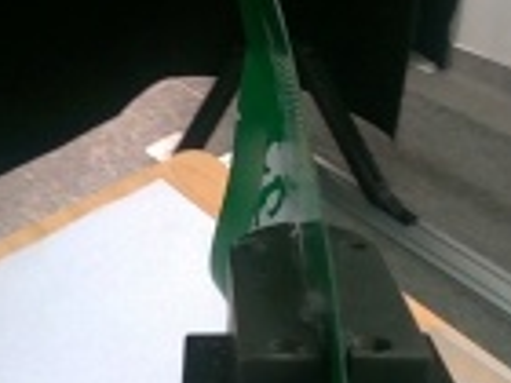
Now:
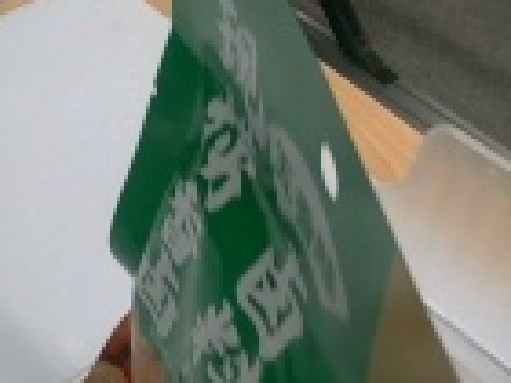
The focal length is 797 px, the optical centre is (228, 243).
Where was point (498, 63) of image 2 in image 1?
out of view
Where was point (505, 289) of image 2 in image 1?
out of view
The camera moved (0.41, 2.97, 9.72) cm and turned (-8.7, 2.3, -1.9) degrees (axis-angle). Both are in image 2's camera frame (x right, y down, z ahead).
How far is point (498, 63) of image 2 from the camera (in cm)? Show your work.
Same point in image 1: out of view, so can't triangulate
Depth ≈ 150.1 cm
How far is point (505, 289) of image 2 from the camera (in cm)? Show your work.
Same point in image 1: out of view, so can't triangulate
Depth ≈ 32.0 cm
